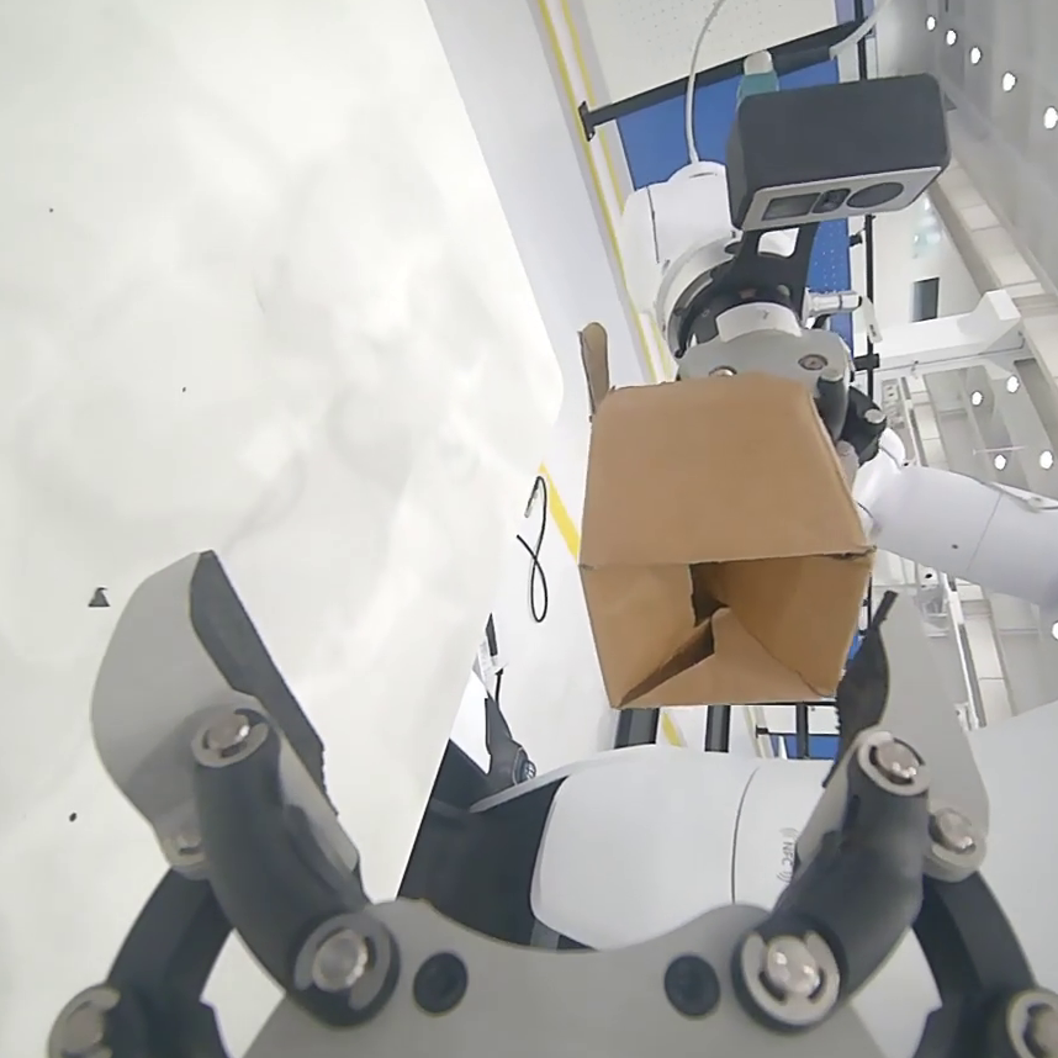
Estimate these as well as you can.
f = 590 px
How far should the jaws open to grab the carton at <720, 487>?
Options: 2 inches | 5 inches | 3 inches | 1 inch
3 inches
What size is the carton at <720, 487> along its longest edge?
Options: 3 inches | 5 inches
5 inches
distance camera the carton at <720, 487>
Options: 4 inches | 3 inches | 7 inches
7 inches
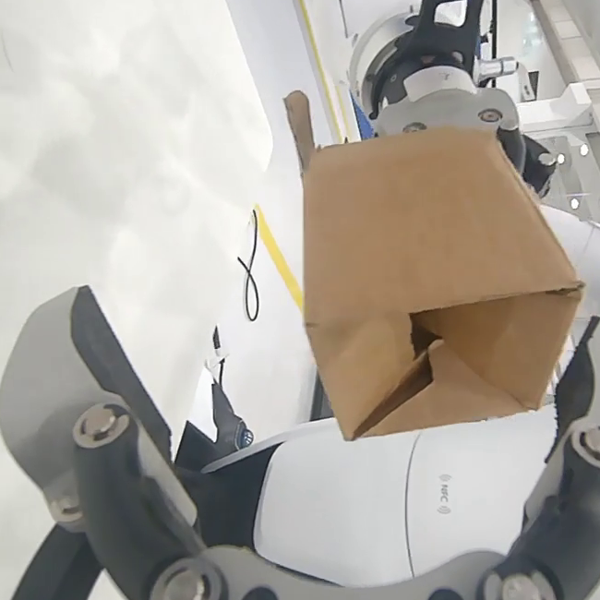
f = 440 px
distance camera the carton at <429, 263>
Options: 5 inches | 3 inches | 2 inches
5 inches
